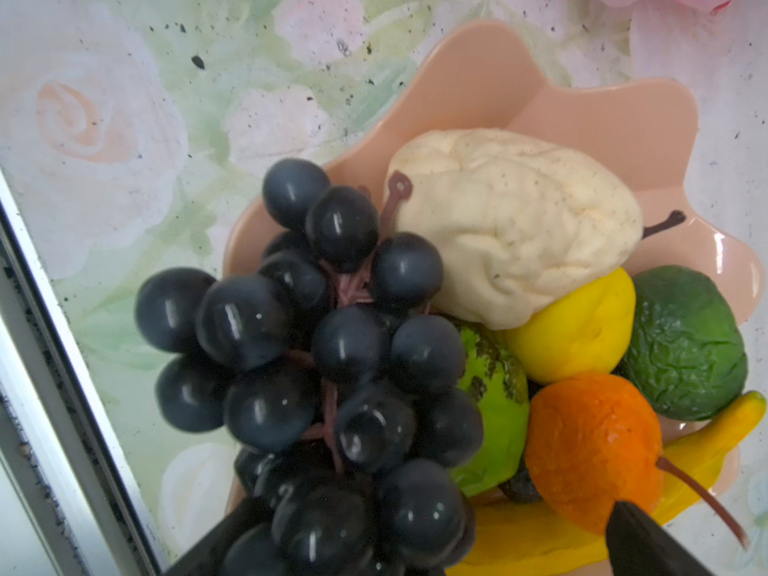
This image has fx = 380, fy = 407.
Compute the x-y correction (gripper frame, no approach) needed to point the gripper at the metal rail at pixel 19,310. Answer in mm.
left 155 mm; up 22 mm
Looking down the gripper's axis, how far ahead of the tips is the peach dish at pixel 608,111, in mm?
119 mm
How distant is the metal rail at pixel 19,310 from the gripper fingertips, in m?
0.171 m
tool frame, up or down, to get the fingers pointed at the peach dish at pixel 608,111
up
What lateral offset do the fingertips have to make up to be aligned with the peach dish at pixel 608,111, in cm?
right 7.7 cm
